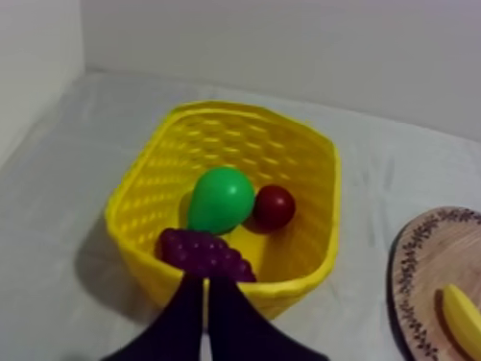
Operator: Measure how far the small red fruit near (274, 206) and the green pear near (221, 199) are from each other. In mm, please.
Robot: Somewhere around 61 millimeters.
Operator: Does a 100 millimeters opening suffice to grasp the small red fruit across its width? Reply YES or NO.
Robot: YES
